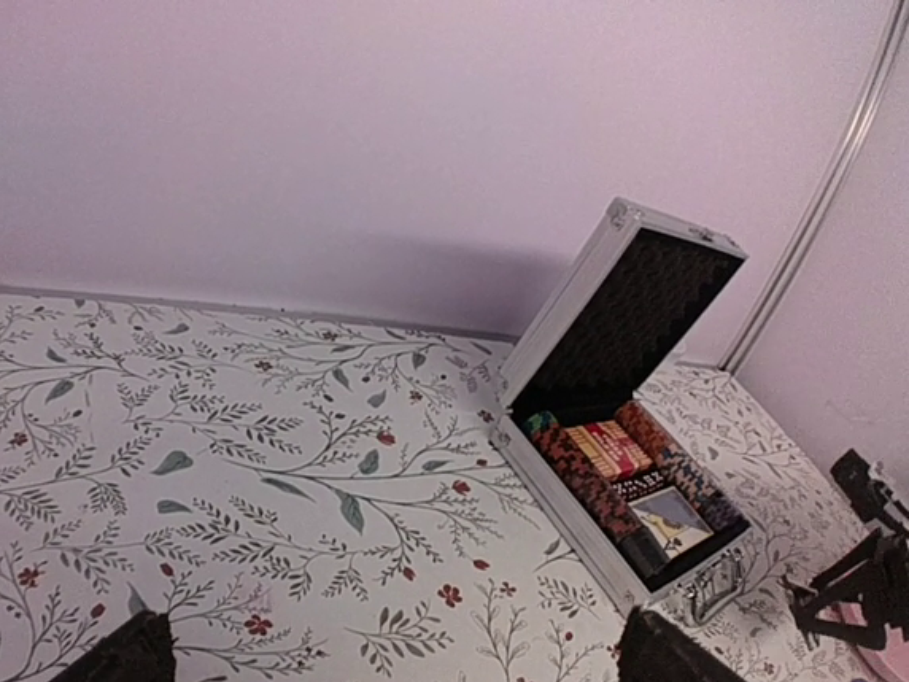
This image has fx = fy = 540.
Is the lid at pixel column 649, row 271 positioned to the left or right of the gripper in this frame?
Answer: Right
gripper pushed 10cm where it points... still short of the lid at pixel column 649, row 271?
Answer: Yes
